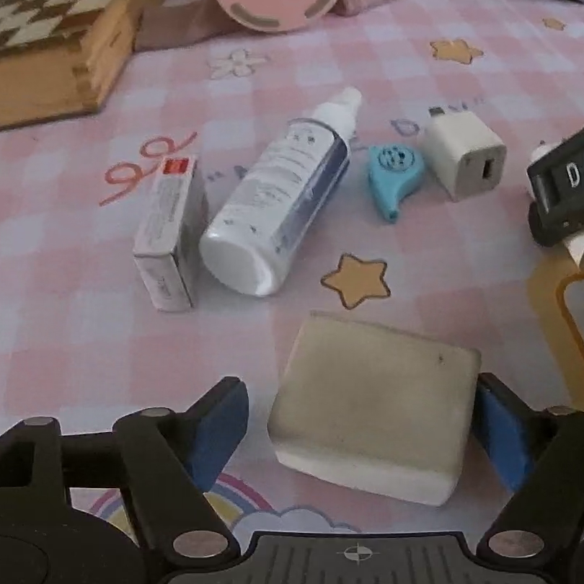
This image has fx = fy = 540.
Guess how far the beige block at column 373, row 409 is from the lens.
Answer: 5.2 in.
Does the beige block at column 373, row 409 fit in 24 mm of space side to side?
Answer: No.
